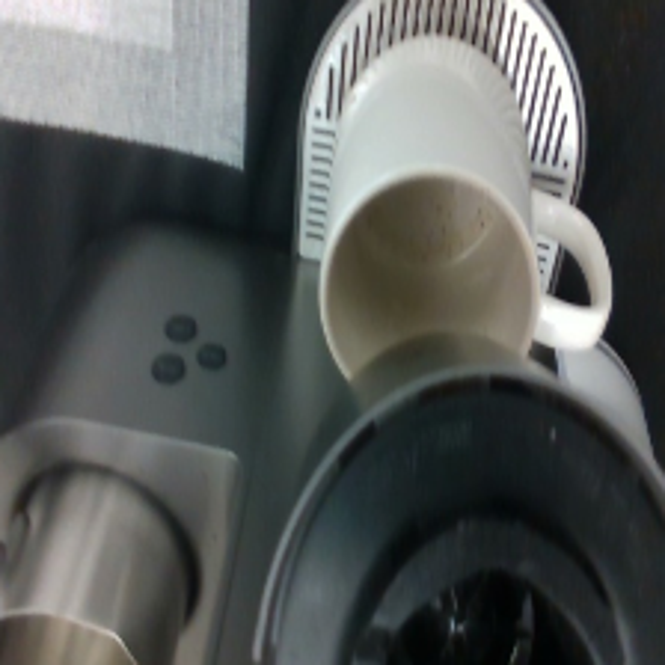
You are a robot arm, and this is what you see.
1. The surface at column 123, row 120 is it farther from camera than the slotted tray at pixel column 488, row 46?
Yes
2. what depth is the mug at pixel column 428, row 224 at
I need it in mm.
393 millimeters
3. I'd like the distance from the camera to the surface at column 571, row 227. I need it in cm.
36.3 centimeters
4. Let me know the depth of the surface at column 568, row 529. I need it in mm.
166 millimeters
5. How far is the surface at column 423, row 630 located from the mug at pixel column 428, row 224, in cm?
24.3 centimeters
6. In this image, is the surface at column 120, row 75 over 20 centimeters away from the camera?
Yes
